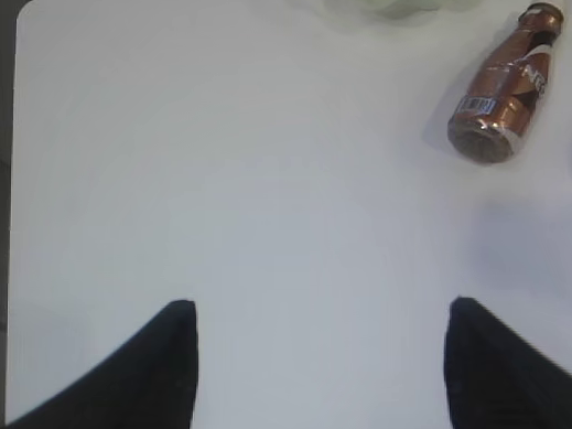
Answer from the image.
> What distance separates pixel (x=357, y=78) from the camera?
About 523 millimetres
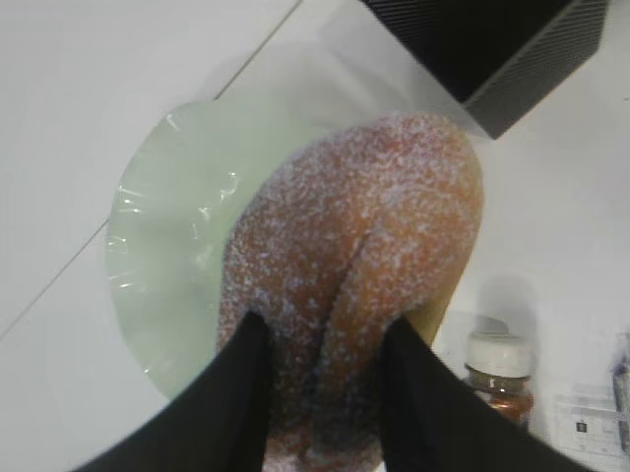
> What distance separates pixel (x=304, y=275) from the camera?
About 100 millimetres
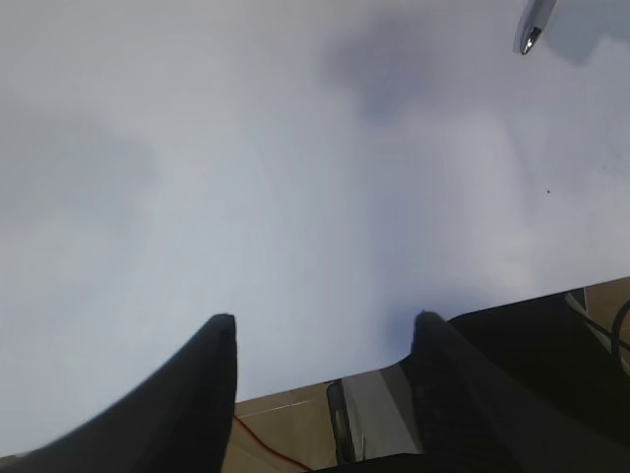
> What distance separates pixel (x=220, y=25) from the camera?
About 302 millimetres
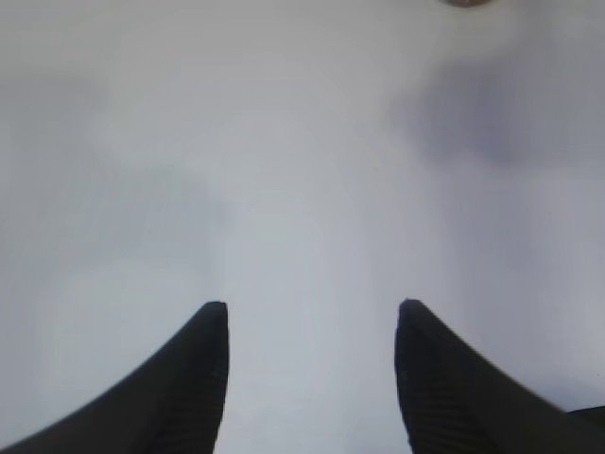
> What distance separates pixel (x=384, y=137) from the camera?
About 332 millimetres
